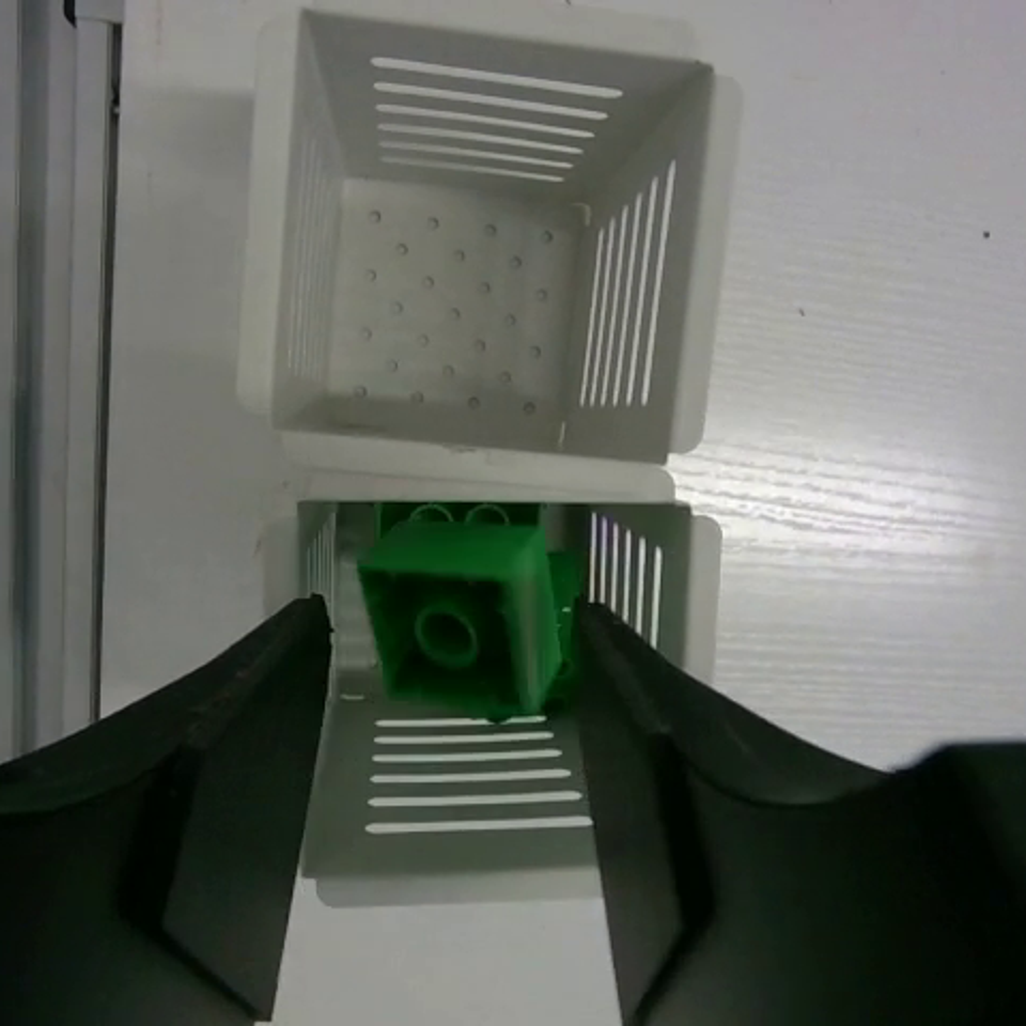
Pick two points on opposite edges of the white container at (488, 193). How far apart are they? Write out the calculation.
Real span ≈ 8.5 cm
Edge pixels: (247, 220), (721, 248)
Span in pixels = √((721 - 247)² + (248 - 220)²) = 475 px
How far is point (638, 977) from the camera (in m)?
0.092
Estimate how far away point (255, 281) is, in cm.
14.8
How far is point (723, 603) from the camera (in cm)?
27.3
